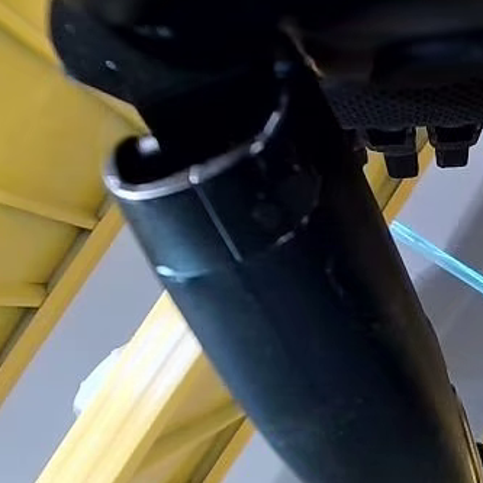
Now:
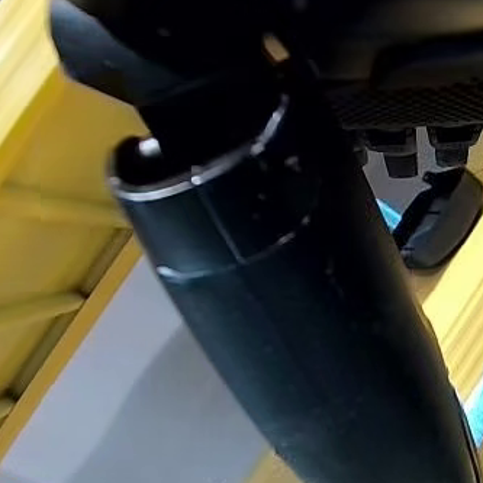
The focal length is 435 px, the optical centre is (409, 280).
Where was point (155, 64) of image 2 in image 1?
on the gripper
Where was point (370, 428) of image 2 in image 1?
on the gripper
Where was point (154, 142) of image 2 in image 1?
on the gripper
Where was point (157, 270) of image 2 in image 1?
on the gripper
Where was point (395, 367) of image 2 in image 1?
on the gripper
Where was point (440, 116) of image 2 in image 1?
on the gripper
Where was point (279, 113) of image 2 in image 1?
on the gripper
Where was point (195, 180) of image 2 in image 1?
on the gripper
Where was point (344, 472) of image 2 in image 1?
on the gripper
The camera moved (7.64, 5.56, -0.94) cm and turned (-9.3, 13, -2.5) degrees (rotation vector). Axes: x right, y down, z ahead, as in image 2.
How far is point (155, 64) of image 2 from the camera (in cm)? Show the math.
In image 1: it moves with the camera, so can't triangulate
Estimated depth ≈ 4.7 cm
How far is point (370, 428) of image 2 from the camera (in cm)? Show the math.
In image 1: it moves with the camera, so can't triangulate
Estimated depth ≈ 6.8 cm
